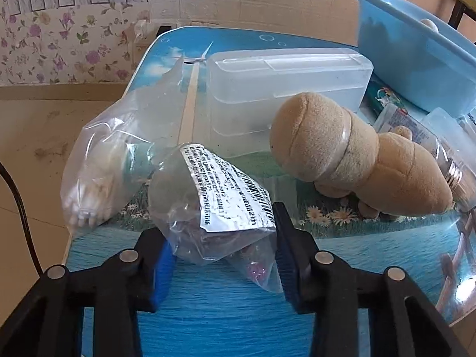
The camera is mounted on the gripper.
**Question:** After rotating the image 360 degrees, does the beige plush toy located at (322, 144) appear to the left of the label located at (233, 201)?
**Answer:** No.

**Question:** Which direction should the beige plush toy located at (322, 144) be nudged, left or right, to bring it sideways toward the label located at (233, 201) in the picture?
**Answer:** Left.

